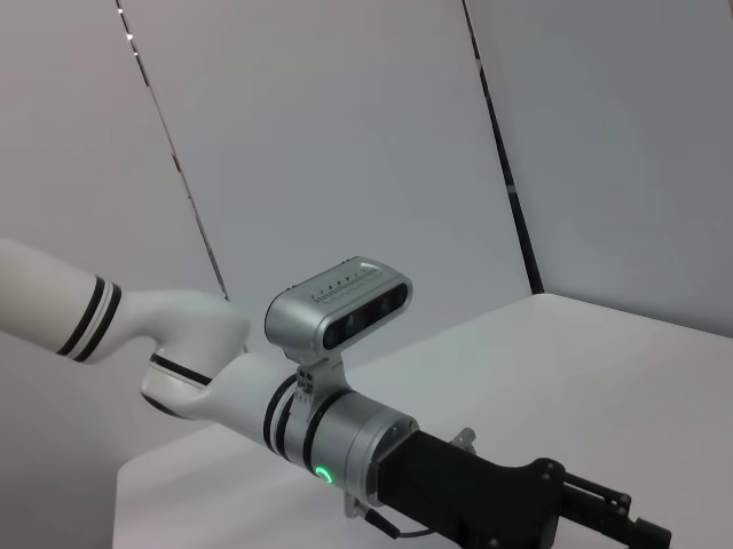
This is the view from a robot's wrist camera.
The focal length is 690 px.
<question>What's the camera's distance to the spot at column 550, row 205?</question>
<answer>90.8 cm</answer>
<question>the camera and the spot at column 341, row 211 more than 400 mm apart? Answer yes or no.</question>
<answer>yes</answer>
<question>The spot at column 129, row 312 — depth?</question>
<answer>51.0 cm</answer>
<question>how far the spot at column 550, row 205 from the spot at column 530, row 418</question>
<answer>36.1 cm</answer>
